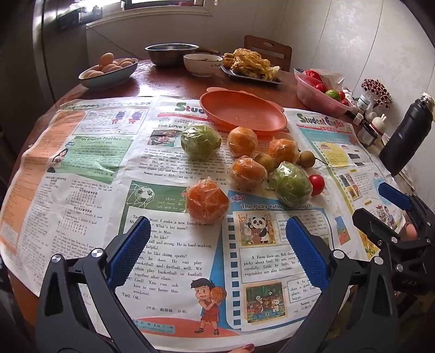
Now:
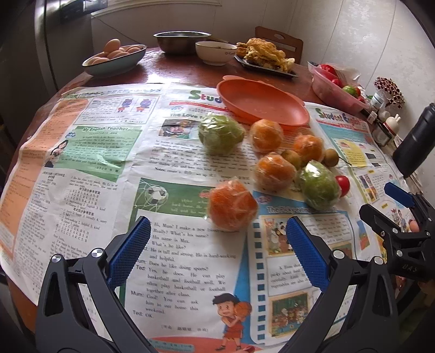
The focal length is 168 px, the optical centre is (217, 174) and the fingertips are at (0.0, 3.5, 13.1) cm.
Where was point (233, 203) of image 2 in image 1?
[205, 198]
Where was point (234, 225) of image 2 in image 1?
[206, 217]
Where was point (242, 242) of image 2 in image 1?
[217, 234]
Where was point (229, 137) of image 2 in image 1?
[206, 144]
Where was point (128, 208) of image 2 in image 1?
[121, 205]
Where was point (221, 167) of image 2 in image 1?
[200, 171]
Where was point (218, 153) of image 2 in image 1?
[198, 158]
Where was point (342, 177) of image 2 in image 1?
[317, 176]
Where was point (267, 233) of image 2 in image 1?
[241, 226]
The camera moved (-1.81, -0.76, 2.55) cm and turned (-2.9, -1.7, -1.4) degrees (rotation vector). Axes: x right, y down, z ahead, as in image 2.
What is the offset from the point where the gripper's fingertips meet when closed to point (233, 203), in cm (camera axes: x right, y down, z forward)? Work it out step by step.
Match in image 1: (205, 198)
Lens distortion: small
Corrected for the turn = (205, 198) rotated by (2.9, 1.7, 1.4) degrees = (210, 189)
Parallax in x = 210 - 233 = -23 px
Pixels from centre = 210 - 217 = -7 px
Depth = (focal length × move right - pixels from centre × move ahead) / parallax = (168 × (-1.81) - (-7) × 2.55) / (-23) = (-304.08 - (-17.85)) / (-23) = -286.23 / (-23) = 12.4 cm
Right of the camera = (x - centre x) × depth / focal length = (233 - 217) × 12.4 / 168 = 1.2 cm
Down from the camera = (y - centre y) × depth / focal length = (203 - 174) × 12.4 / 168 = 2.1 cm
From the fingertips = (right, down, depth) - fingertips = (1.2, 2.1, 12.4) - (0.0, 3.5, 13.1) = (1.2, -1.4, -0.7) cm
Between the fingers? maybe
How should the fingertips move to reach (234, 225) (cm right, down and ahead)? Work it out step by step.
Match in image 1: (206, 217)
Lens distortion: small
Corrected for the turn = (206, 217) rotated by (2.9, 1.7, 1.4) degrees = (210, 208)
Parallax in x = 210 - 234 = -24 px
Pixels from centre = 210 - 217 = -7 px
Depth = (focal length × move right - pixels from centre × move ahead) / parallax = (168 × (-1.81) - (-7) × 2.55) / (-24) = (-304.08 - (-17.85)) / (-24) = -286.23 / (-24) = 11.9 cm
Right of the camera ≈ 1.3 cm
Down from the camera ≈ 3.8 cm
From the fingertips = (right, down, depth) - fingertips = (1.3, 3.8, 11.9) - (0.0, 3.5, 13.1) = (1.3, 0.3, -1.2) cm
Between the fingers? yes
